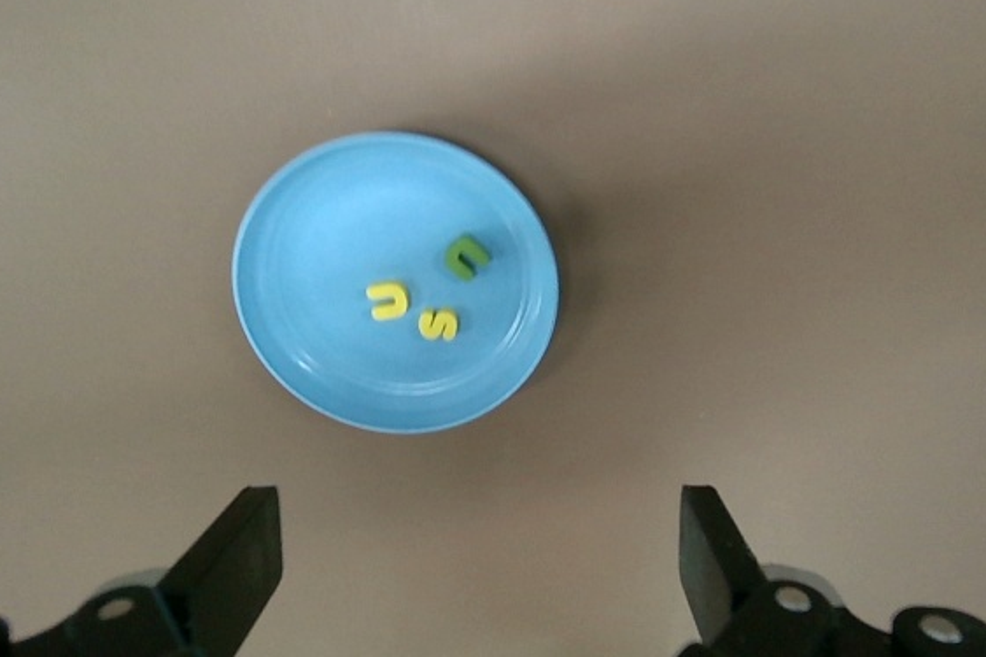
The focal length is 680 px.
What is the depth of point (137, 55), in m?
0.388
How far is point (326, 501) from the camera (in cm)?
49.5
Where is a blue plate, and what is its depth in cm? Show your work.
Location: (370, 209)
Edge pixels: (233, 282), (557, 282)
Apparent size = 557 − 233 = 324 px
True size ≈ 19.7 cm
Depth = focal length × true size ÷ apparent size = 680 × 19.7 ÷ 324 = 41.3 cm
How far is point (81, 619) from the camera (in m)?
0.101
